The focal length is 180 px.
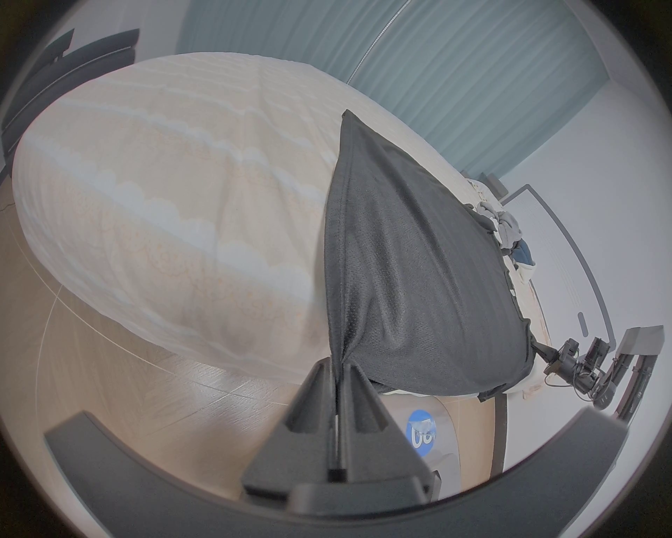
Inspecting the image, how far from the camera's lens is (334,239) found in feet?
0.402

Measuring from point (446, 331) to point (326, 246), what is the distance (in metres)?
0.134

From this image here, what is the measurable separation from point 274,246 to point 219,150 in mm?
92

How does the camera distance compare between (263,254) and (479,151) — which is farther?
(479,151)

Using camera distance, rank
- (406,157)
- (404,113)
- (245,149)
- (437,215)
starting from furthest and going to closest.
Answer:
(404,113), (406,157), (437,215), (245,149)

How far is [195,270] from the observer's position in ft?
0.264

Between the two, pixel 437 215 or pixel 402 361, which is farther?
pixel 437 215

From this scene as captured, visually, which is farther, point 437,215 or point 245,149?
point 437,215

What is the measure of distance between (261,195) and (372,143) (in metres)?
0.218

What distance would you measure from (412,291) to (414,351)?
4.7 cm

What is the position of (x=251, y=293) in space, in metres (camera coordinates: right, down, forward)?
(-0.045, 0.013, 0.091)

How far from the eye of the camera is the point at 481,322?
0.191 meters

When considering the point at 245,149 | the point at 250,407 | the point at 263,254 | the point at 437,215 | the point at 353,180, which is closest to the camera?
the point at 263,254

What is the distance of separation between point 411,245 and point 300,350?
13.3 cm

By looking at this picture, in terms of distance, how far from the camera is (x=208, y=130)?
4.37 inches

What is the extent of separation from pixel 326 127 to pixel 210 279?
0.257 m

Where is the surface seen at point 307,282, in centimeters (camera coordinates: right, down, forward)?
(-1.6, 0.8, 10.5)

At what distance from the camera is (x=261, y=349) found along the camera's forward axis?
104mm

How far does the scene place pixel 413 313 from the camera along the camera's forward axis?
0.430ft

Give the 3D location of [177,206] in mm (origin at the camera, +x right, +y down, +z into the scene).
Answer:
(-89, -36, 79)

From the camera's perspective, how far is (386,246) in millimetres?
143

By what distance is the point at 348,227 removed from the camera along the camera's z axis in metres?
0.135

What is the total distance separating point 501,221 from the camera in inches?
21.81
